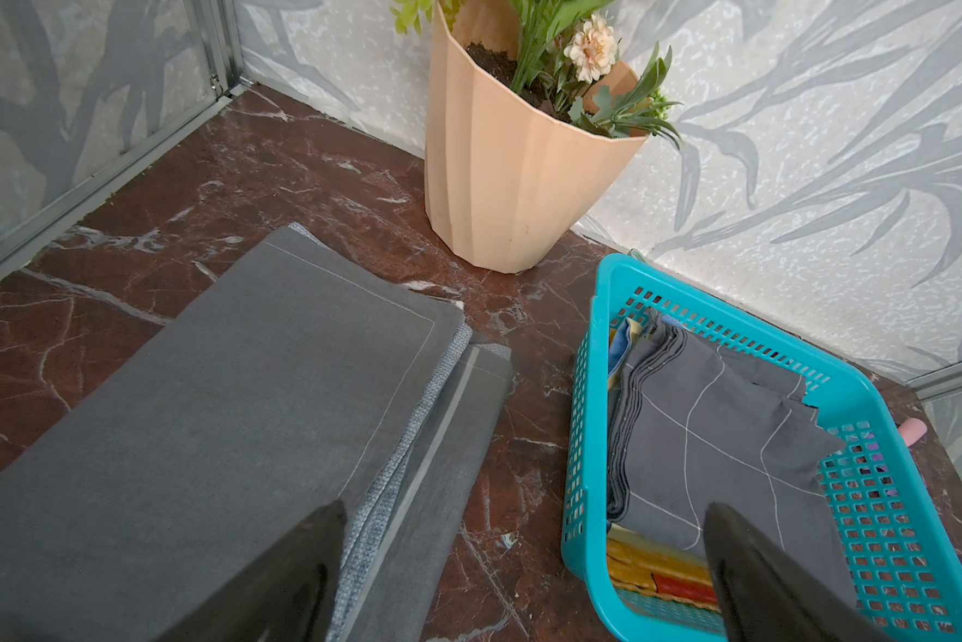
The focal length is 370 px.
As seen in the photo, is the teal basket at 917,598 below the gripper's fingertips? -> Yes.
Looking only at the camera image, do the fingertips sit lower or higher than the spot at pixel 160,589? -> Higher.
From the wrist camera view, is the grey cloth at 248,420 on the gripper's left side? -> Yes.
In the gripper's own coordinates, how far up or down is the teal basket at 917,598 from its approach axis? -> Down by 0.254 m.
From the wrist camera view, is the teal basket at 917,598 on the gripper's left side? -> No.
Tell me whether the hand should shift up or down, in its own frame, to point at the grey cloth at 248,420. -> Down.
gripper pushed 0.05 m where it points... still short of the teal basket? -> Yes.
